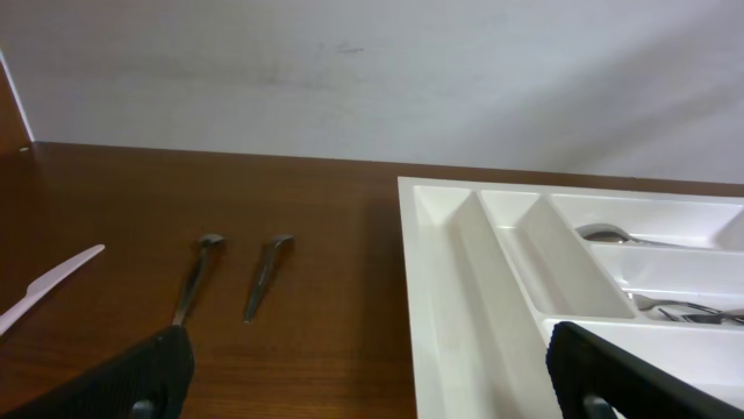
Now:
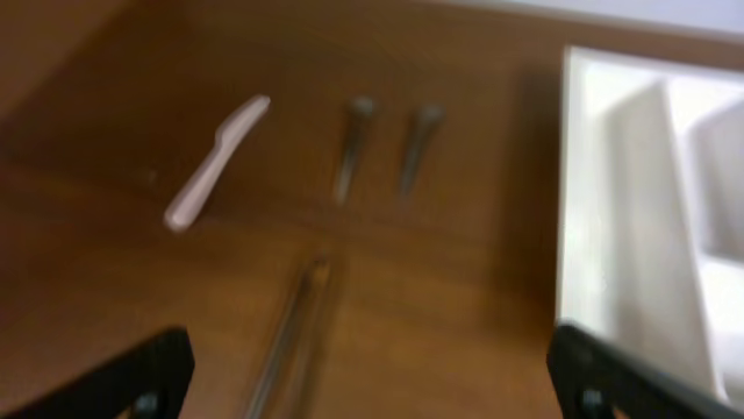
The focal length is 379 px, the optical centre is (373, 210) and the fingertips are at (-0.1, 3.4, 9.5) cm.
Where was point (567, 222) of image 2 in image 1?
[413, 314]
